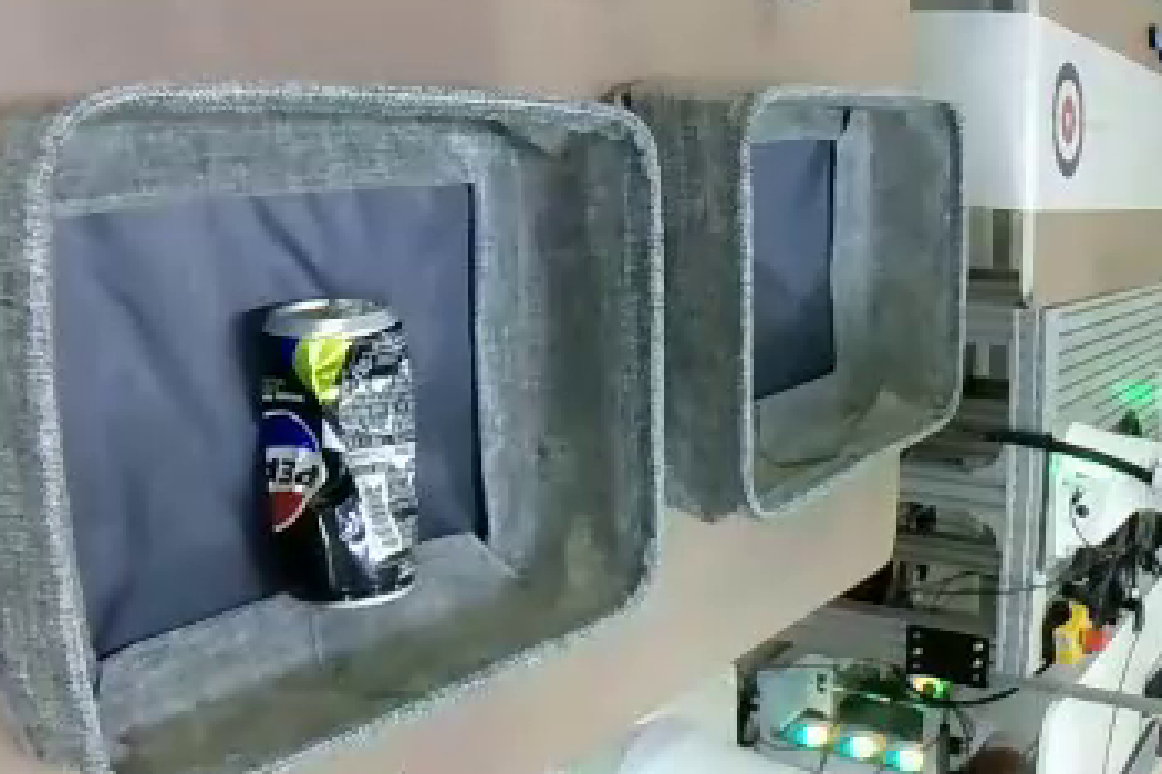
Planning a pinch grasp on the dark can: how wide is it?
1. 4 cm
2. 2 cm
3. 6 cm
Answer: 3.
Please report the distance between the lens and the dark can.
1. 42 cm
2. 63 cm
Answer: 1.
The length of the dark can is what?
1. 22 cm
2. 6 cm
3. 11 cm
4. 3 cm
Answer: 3.
